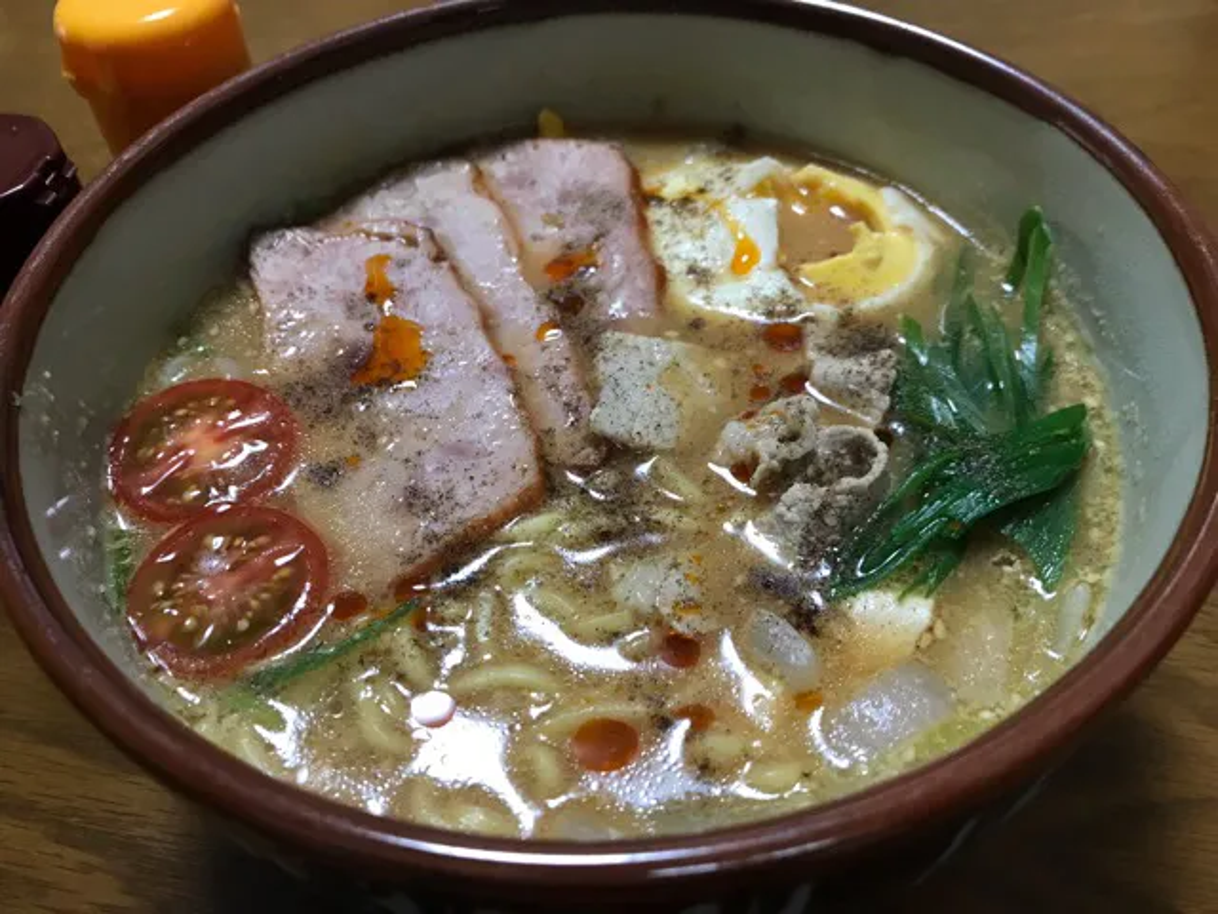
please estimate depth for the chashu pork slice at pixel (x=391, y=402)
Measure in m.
0.301 m
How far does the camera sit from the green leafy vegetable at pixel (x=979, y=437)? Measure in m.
0.288 m
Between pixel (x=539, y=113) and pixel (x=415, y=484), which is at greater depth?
Pixel (x=539, y=113)
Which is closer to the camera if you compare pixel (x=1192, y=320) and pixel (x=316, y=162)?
Pixel (x=1192, y=320)
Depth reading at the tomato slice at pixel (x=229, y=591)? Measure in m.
0.272 m
